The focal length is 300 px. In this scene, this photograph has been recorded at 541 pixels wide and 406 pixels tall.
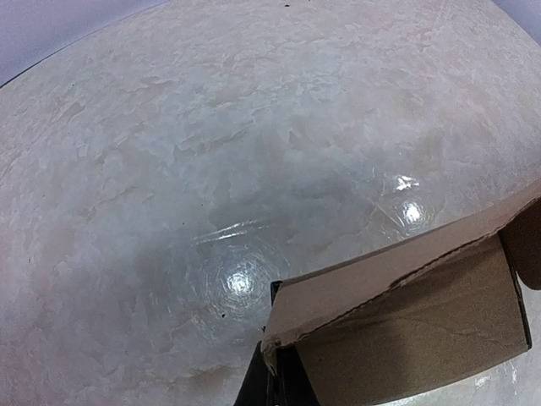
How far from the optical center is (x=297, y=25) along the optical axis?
34.0cm

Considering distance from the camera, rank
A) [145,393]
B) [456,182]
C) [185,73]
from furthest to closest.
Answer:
[185,73] → [456,182] → [145,393]

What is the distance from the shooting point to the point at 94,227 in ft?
0.81

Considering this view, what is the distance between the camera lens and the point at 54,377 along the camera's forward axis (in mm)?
189

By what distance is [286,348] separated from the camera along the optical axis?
83mm

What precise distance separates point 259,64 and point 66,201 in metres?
0.26

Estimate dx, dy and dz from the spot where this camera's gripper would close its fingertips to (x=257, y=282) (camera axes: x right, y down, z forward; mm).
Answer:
(-12, 8, 126)

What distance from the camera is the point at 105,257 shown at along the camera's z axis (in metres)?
0.23

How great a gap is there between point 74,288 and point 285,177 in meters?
0.22

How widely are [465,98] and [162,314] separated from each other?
1.252 ft

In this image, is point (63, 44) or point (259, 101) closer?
point (259, 101)

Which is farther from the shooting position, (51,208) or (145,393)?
(51,208)

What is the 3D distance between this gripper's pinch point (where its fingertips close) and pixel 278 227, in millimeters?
146

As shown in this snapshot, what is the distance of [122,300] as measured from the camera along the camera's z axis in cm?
21.8

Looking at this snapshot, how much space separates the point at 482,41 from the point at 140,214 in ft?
1.69

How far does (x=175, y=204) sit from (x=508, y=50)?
528 mm

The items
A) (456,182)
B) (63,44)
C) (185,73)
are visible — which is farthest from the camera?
(63,44)

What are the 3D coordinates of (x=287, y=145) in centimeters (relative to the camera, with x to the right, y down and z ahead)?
(1.5, -5.3, 26.6)

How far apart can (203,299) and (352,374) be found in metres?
0.14

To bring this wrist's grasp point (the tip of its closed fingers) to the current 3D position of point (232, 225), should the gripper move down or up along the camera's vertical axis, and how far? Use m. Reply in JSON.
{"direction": "up", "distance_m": 0.033}

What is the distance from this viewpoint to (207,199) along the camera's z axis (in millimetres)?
250

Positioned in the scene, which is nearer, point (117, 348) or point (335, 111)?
point (117, 348)

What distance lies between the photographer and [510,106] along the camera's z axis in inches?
10.94

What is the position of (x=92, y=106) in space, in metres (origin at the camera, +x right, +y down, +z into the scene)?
(-0.219, -0.118, 0.308)

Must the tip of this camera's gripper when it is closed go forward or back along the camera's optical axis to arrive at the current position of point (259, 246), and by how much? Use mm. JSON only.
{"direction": "forward", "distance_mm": 137}

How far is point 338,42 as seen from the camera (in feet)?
1.06

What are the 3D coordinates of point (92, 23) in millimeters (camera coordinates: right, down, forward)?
(-319, -321, 398)
